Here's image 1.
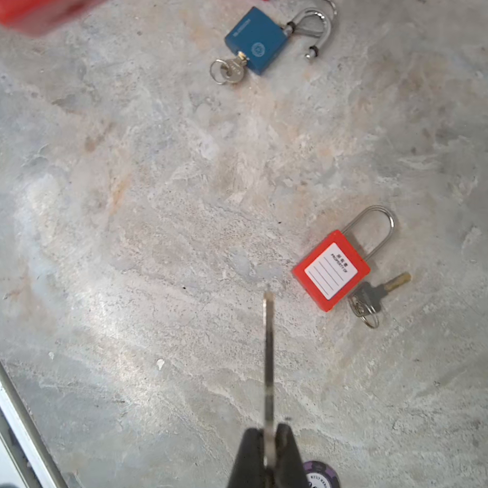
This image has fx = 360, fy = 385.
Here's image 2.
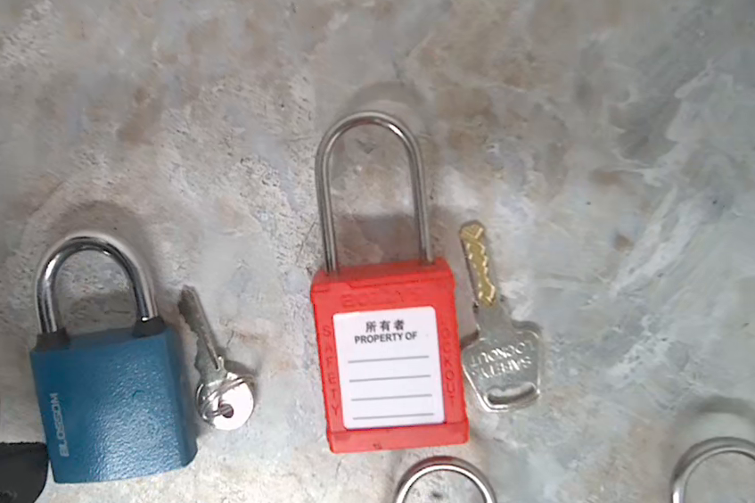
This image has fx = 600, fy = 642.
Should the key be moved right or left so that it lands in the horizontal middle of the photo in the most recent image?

left

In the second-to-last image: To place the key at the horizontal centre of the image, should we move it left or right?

left

